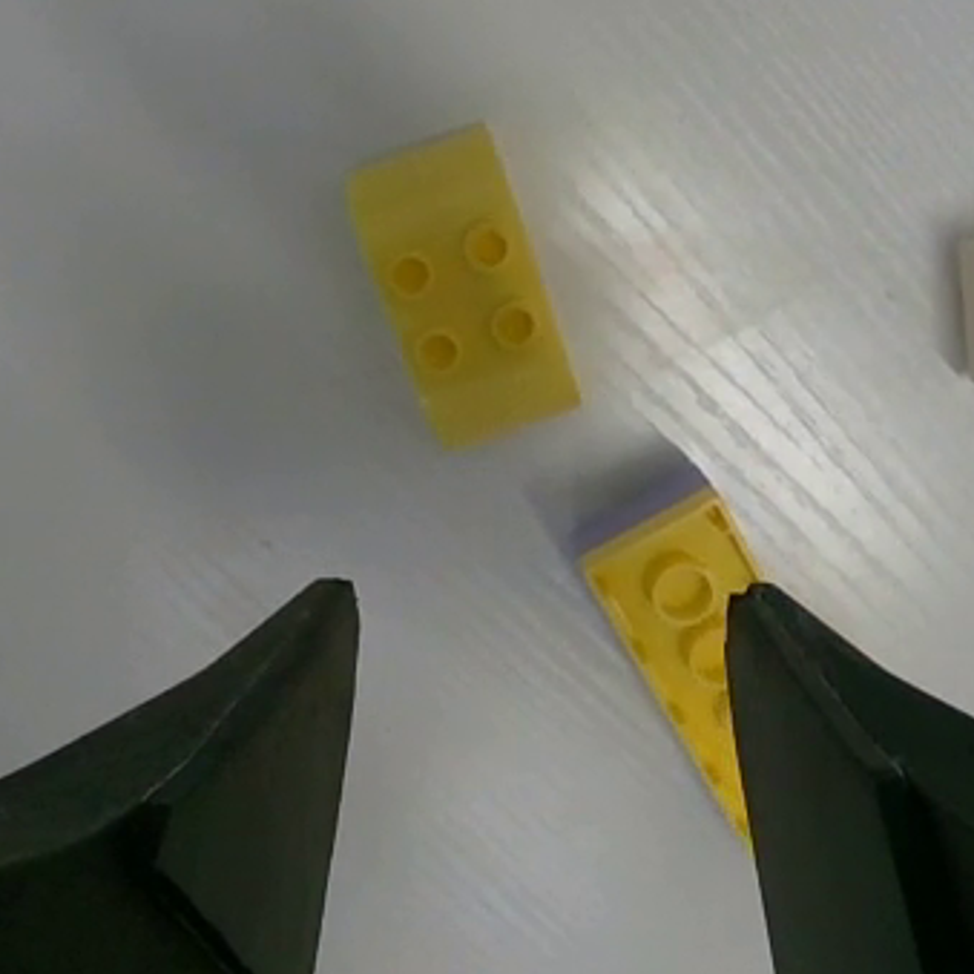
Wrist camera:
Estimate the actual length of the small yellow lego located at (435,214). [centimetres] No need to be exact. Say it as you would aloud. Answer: six centimetres
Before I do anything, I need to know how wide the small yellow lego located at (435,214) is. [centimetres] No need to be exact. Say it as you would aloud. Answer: three centimetres
